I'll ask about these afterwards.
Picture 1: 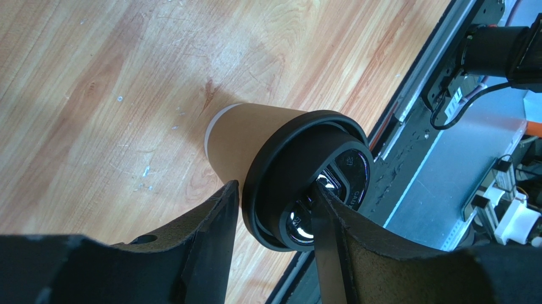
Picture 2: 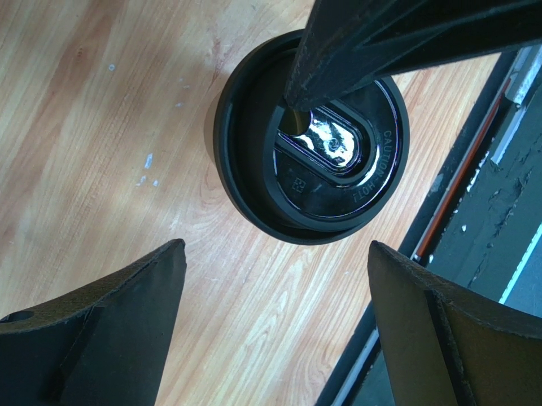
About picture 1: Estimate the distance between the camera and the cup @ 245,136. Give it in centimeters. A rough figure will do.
16
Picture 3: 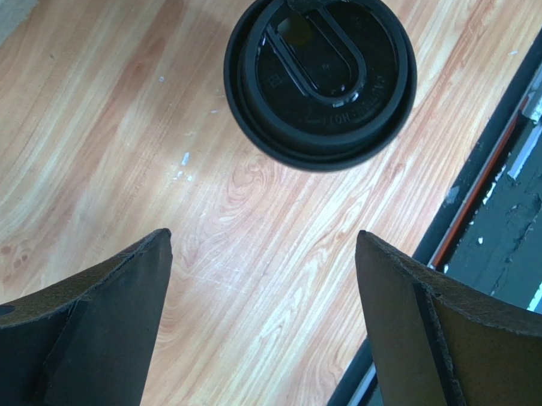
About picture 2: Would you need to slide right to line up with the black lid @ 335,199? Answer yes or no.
yes
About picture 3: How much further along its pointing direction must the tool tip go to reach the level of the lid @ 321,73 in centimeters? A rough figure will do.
7
